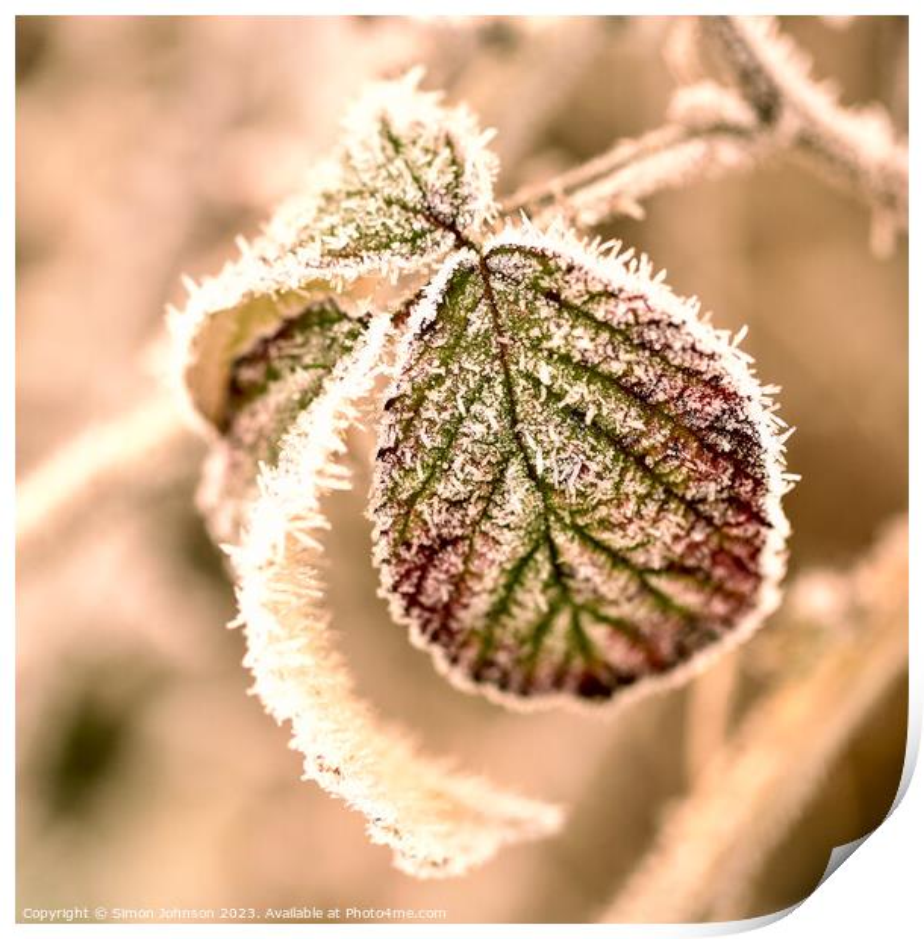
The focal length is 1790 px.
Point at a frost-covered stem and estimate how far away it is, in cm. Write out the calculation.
Position in the image: (776, 751)
Opposite edges: (652, 921), (906, 524)
Size in the image = √((906 − 652)² + (921 − 524)²) = 471 px
Real size ≈ 5.6 cm
Depth = focal length × real size ÷ size in the image = 1790 × 5.6 ÷ 471 = 21.3 cm
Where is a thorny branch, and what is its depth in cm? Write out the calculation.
Position in the image: (738, 138)
Opposite edges: (508, 199), (883, 117)
Size in the image = √((883 − 508)² + (199 − 117)²) = 384 px
Real size ≈ 3.9 cm
Depth = focal length × real size ÷ size in the image = 1790 × 3.9 ÷ 384 = 18.2 cm
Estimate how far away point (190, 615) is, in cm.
26.2
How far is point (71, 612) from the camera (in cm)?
25.3
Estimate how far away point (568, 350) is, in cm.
14.8
